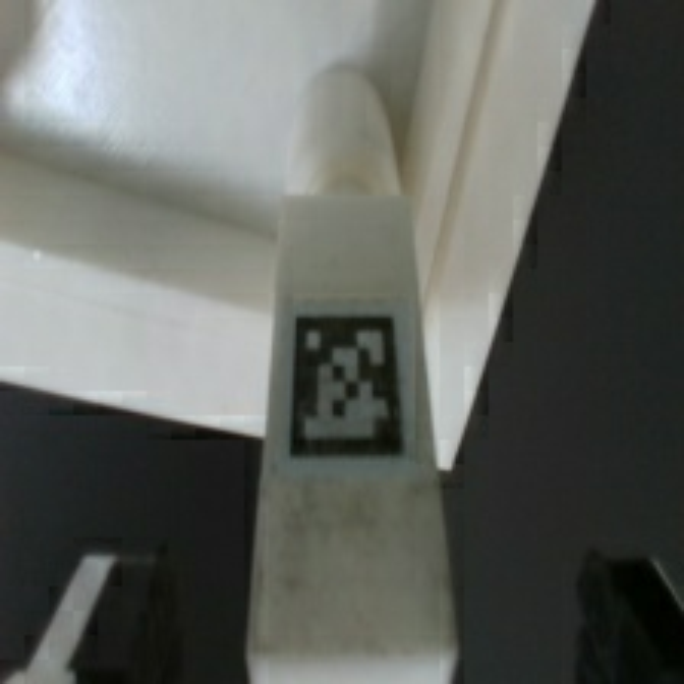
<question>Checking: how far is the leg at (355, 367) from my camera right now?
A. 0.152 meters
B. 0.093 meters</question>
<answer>B</answer>
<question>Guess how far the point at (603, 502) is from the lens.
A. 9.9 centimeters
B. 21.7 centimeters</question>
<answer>B</answer>
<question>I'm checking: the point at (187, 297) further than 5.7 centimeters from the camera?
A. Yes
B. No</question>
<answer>A</answer>
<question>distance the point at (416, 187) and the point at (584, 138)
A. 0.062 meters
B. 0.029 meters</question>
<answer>A</answer>
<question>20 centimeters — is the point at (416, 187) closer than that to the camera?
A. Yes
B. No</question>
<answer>A</answer>
